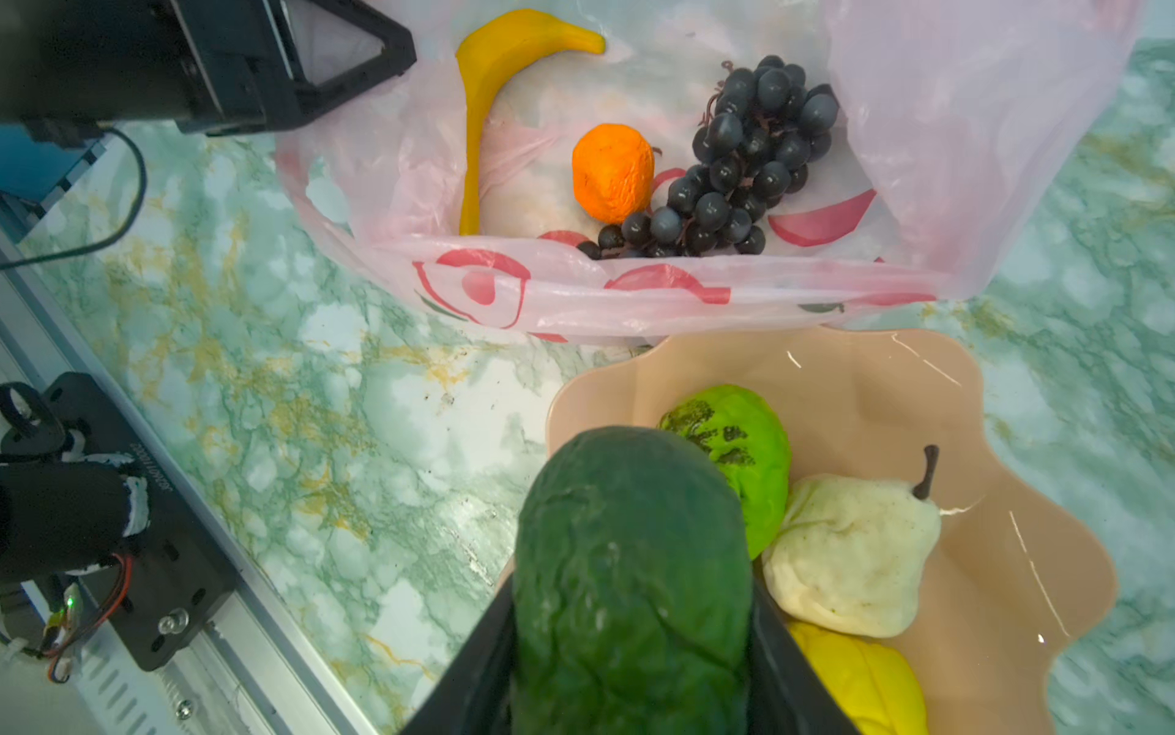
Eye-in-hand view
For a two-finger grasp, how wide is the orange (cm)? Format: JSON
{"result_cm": 4.6}

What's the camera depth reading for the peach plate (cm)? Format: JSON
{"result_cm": 21.1}

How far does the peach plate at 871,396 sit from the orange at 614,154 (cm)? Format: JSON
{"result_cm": 18.2}

